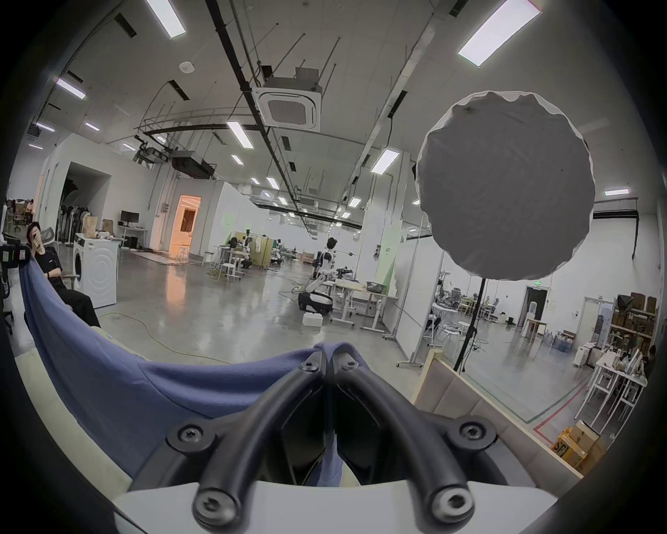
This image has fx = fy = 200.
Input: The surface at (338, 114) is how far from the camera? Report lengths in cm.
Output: Approx. 414.7 centimeters
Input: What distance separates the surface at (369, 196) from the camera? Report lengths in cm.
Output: Approx. 629.9 centimeters
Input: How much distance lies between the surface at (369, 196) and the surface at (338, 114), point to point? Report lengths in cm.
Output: Approx. 288.6 centimeters
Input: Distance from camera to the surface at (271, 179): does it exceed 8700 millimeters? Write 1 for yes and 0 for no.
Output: 0
